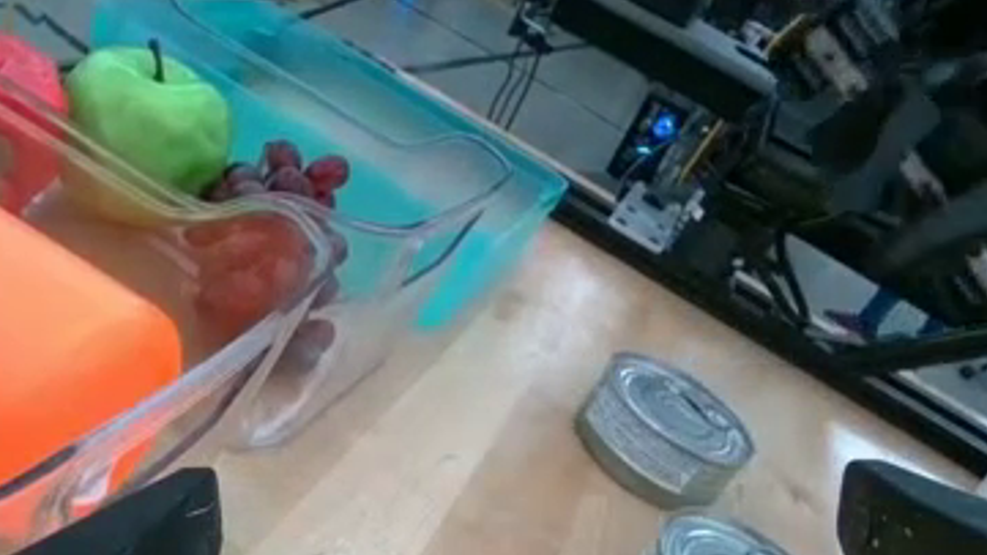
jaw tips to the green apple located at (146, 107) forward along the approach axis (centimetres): 29.2
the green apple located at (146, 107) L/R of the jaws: left
